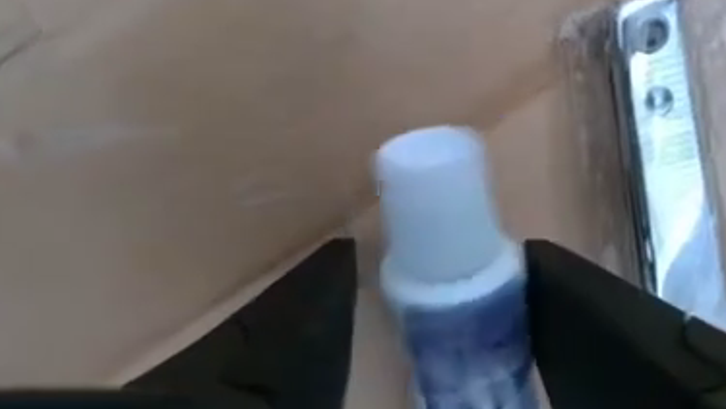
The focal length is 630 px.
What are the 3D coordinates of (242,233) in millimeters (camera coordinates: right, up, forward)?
(-21, -5, 109)

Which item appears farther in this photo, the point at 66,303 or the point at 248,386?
the point at 66,303

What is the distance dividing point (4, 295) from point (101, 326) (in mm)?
16

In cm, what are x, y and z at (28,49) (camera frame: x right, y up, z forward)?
(-4.9, 2.3, 9.3)

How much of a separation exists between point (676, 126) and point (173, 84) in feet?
0.284

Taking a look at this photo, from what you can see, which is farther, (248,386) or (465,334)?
(465,334)

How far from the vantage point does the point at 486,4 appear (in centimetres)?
10.2

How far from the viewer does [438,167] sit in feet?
0.291

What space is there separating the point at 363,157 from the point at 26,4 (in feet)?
0.184

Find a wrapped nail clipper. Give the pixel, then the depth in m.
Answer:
[674,157], 0.111 m

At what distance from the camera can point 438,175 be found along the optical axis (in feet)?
0.291

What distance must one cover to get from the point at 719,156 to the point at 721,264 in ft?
0.071

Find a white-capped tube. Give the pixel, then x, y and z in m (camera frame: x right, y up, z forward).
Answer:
(448,316), at (0.012, -0.016, 0.092)

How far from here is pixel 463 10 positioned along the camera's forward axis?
0.333ft

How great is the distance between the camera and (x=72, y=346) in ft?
0.366

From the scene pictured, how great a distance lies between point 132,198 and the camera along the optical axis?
0.104m

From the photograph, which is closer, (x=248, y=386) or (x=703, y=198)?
(x=248, y=386)

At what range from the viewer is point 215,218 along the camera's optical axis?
108 mm

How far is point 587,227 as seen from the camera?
0.401ft
